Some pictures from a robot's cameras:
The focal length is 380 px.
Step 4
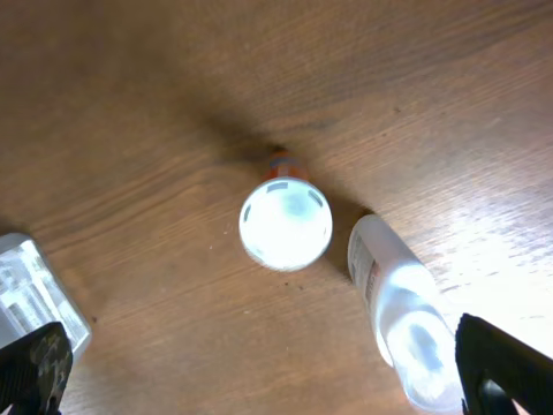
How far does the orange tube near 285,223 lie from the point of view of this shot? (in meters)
0.137

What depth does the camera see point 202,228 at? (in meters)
0.286

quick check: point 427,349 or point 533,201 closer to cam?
point 427,349

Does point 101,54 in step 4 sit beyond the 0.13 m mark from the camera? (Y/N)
Y

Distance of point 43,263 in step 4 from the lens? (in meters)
0.281

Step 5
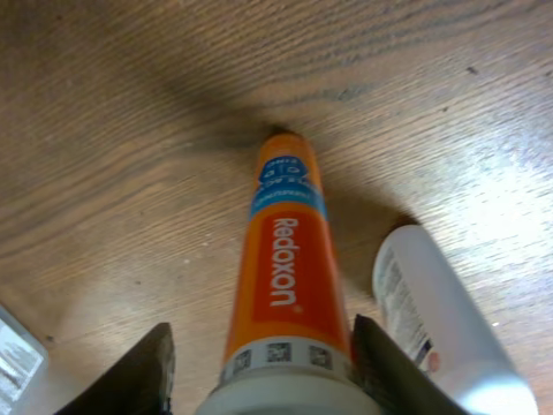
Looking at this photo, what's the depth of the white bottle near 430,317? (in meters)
0.143

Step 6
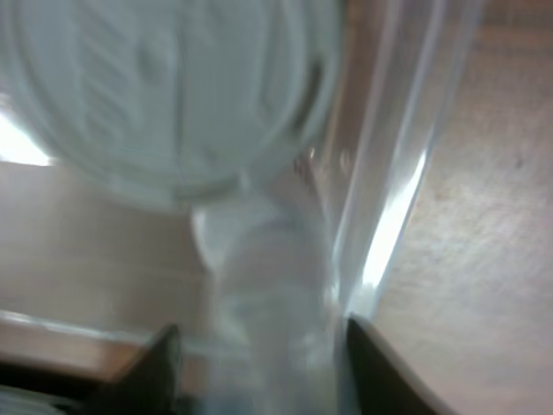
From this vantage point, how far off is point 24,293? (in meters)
0.284

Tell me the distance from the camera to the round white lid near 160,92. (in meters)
0.181

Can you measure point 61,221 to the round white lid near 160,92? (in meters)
0.122

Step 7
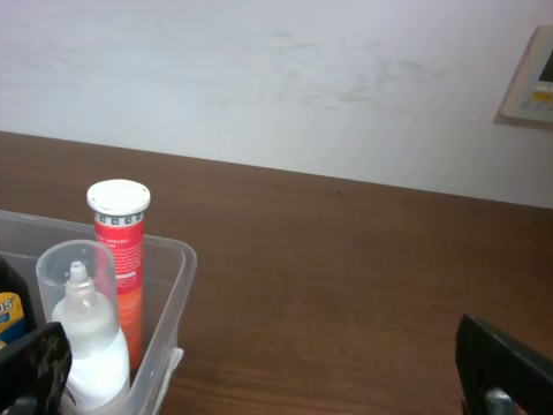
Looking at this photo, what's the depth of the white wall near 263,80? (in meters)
0.561

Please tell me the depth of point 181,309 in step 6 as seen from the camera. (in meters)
0.276

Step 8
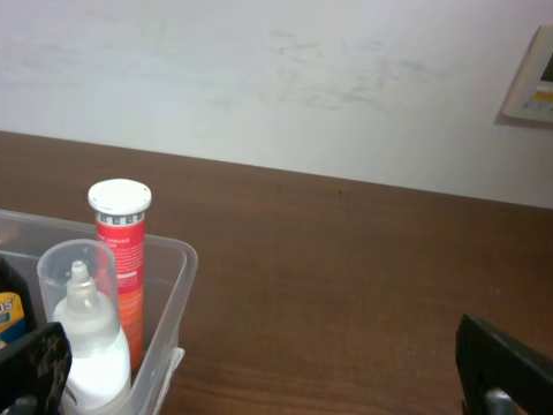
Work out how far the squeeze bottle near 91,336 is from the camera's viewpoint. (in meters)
0.164

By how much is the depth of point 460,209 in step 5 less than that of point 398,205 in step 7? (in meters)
0.390

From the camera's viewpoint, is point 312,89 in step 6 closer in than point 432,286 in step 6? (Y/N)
Y

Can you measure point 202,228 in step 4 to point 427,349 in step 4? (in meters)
0.176

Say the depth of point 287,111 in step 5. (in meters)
0.171

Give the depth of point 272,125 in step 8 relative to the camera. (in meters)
0.595

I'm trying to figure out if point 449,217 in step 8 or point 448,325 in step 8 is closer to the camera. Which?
point 448,325 in step 8

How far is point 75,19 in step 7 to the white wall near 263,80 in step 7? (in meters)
0.286

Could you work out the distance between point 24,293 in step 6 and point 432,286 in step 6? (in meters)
0.302

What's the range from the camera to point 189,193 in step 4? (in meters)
0.279

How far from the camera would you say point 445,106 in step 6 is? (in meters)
0.177

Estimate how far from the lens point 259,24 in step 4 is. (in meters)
0.250

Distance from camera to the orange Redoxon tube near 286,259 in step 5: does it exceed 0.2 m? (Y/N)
N

